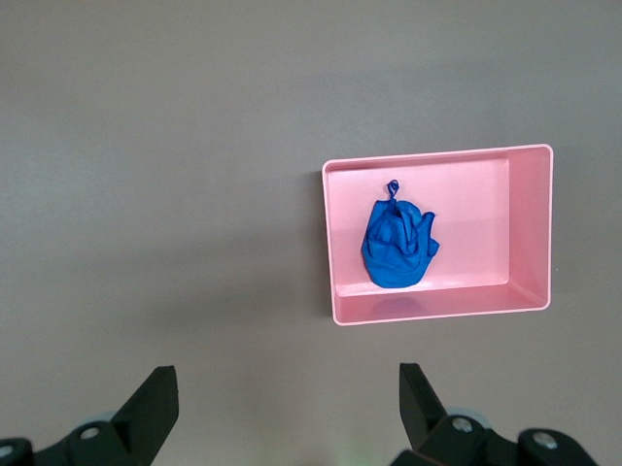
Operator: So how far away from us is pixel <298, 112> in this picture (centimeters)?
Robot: 59.7 cm
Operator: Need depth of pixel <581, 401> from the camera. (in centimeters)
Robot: 67.5 cm
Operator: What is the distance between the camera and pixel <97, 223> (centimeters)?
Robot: 62.9 cm
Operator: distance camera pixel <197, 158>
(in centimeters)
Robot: 61.0 cm
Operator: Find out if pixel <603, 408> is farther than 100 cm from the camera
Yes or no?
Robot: no
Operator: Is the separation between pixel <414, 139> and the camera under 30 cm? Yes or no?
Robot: no
